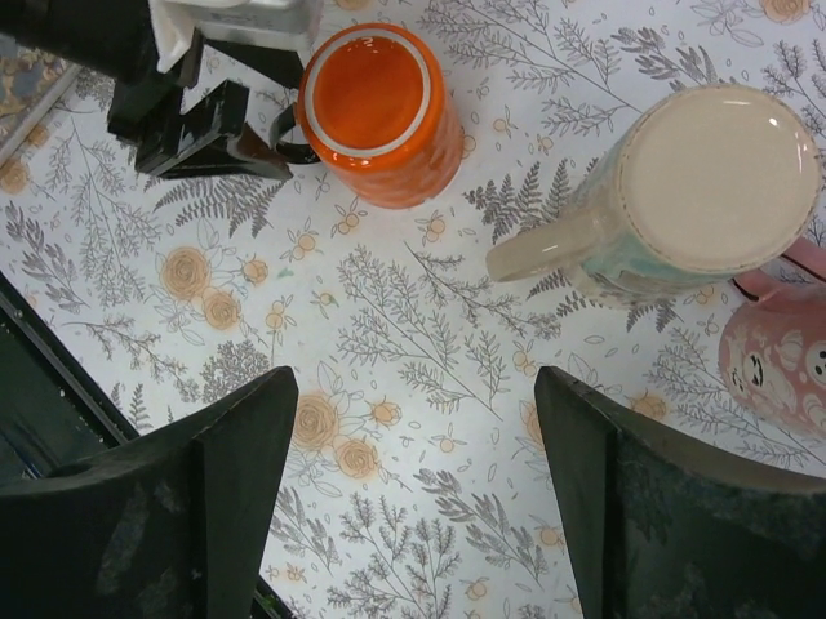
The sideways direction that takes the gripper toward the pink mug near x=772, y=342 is right.
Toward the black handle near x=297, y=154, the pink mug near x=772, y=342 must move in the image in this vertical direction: up.
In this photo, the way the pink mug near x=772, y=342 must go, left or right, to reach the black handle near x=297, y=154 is left.
